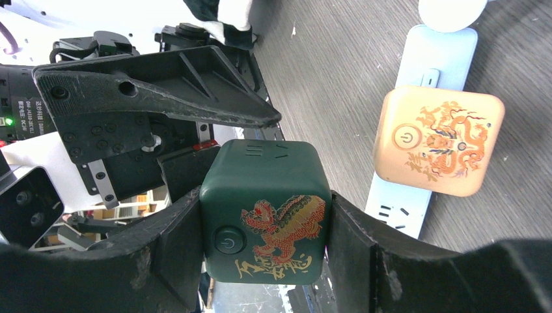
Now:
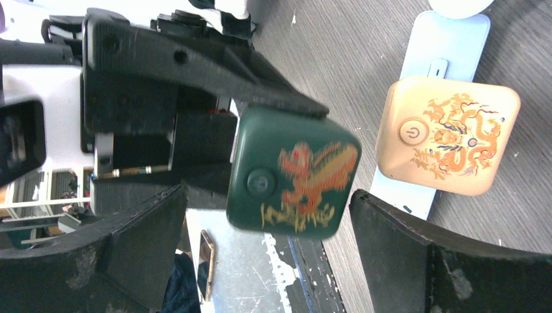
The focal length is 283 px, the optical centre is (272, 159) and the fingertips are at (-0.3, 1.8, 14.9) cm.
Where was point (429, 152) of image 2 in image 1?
[422, 156]
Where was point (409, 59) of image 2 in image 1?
[403, 69]
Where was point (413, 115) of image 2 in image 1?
[407, 121]
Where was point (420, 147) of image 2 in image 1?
[413, 151]
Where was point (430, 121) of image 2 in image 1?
[422, 127]
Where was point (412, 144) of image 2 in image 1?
[406, 148]
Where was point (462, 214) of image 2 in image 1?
[457, 215]
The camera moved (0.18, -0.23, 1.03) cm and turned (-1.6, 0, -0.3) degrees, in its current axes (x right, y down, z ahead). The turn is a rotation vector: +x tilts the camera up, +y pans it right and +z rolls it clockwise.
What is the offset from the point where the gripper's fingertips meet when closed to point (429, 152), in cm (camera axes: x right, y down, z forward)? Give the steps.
Same point in image 1: (422, 156)
Lens distortion: small
Corrected for the turn = (422, 156) rotated by (1.6, 0, 0.3) degrees = (422, 149)
Parallax in x = 422 - 429 = -7 px, too small to triangulate
Estimated depth ≈ 14.6 cm
Right of the camera = (x - centre x) · depth / focal length = (429 - 272) · 14.6 / 283 = 8.1 cm
Down from the camera = (y - centre y) · depth / focal length = (152 - 159) · 14.6 / 283 = -0.4 cm
From the fingertips = (right, down, depth) - fingertips = (8.1, -0.4, 14.6) - (-0.3, 1.8, 14.9) = (8.4, -2.2, -0.3) cm
Would the fingertips close on that exact spot? no
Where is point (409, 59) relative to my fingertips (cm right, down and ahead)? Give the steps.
Same point in image 1: (403, 69)
Lens distortion: small
Corrected for the turn = (403, 69) rotated by (1.6, 0, 0.3) degrees = (405, 61)
Parallax in x = 405 - 409 = -4 px, too small to triangulate
Estimated depth ≈ 19.5 cm
Right of the camera ≈ 9.6 cm
Down from the camera ≈ -7.0 cm
From the fingertips = (right, down, depth) - fingertips = (9.6, -7.0, 19.5) - (-0.3, 1.8, 14.9) = (9.9, -8.8, 4.6) cm
Would the fingertips close on that exact spot? no
